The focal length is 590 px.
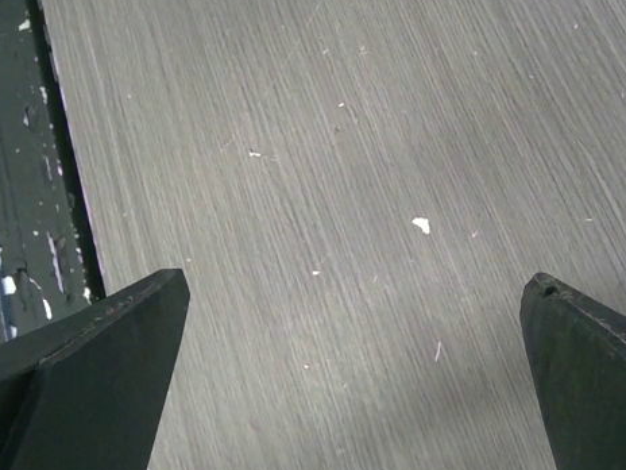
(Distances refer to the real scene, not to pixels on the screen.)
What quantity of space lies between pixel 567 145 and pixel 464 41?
7.9 centimetres

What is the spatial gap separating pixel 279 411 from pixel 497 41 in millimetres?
228

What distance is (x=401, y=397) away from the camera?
0.293 meters

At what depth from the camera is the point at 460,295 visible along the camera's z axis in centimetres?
29.0

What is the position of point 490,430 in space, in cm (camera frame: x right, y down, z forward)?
(8.6, 9.4, 27.7)

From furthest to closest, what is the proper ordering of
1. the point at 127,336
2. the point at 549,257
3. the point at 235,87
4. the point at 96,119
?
the point at 96,119, the point at 235,87, the point at 549,257, the point at 127,336

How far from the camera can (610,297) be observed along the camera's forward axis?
26.7 cm

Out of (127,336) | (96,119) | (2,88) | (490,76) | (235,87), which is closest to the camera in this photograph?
(127,336)

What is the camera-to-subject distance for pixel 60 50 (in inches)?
15.72

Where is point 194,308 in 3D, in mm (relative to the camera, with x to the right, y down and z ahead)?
(-66, 41, 338)

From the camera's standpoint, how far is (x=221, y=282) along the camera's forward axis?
33.5 cm

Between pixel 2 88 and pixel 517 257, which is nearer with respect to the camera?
pixel 517 257

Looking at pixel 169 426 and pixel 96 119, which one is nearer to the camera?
pixel 169 426

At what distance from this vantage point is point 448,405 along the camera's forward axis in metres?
0.285

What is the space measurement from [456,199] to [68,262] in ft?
0.782

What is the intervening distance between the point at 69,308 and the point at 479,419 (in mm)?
247

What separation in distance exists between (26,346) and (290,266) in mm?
226

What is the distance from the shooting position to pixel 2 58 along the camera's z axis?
413 millimetres

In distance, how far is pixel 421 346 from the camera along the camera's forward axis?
294mm

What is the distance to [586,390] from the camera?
105 mm

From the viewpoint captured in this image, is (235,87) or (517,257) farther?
(235,87)

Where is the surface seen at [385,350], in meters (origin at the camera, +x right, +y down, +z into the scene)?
(0.038, 0.059, 0.299)

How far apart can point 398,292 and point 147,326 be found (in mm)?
190
